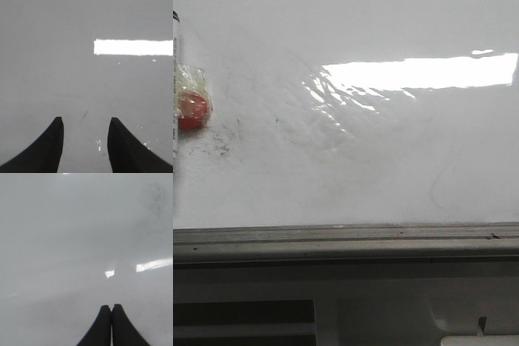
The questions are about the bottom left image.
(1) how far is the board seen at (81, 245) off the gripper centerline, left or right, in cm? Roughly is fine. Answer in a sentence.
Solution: The side offset from the fingertips to the board seen at (81, 245) works out to 3cm left.
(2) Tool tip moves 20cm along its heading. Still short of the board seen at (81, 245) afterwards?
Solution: no
